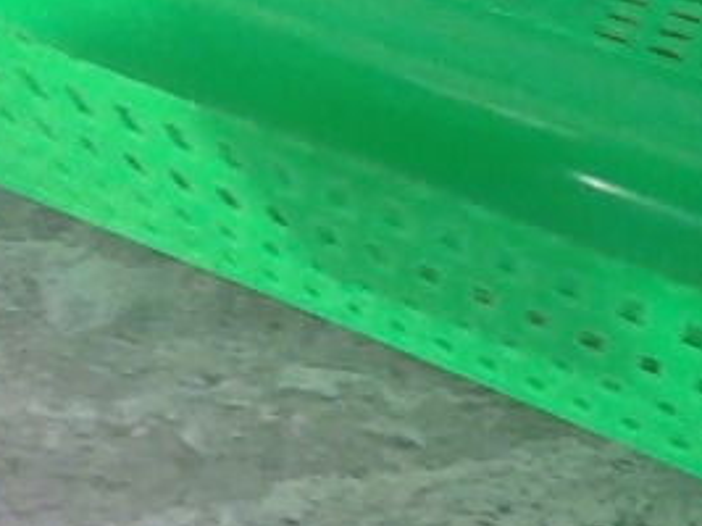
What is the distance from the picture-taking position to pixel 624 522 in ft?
0.50

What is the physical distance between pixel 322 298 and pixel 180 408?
0.103 ft

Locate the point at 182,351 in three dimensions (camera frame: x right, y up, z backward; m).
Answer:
(-0.028, -0.015, -0.177)

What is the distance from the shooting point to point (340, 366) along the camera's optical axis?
0.17m

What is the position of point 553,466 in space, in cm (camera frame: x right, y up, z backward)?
(3.2, -3.2, -16.0)

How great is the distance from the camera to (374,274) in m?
0.14

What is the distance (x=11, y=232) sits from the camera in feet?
0.64

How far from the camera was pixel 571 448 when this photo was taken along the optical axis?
0.16 m

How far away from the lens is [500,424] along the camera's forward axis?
0.542ft

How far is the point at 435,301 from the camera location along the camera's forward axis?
140 mm

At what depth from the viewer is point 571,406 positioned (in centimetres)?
14.8

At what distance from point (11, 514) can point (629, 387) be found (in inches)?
3.73

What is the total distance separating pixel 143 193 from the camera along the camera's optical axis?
0.515 ft

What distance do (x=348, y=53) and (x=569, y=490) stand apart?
0.09 m

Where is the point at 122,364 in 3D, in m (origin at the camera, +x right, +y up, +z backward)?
(-0.037, -0.017, -0.176)
